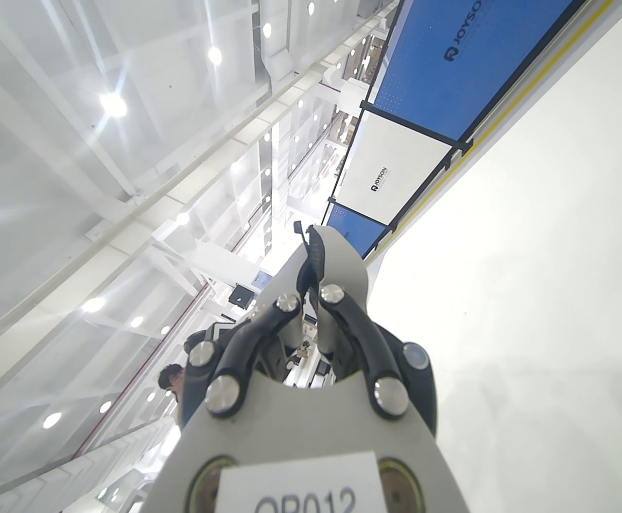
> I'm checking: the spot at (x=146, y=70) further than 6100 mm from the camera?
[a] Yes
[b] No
b
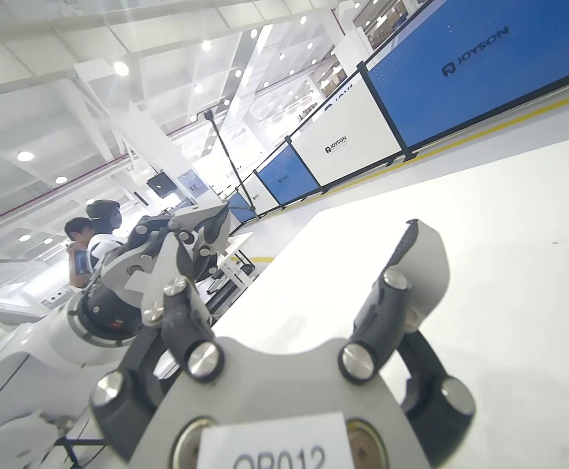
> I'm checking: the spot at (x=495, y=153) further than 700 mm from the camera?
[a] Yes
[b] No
a
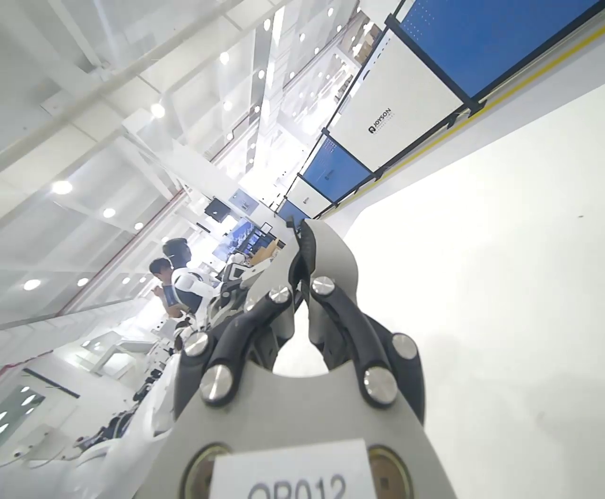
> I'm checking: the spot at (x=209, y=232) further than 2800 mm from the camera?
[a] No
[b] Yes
b
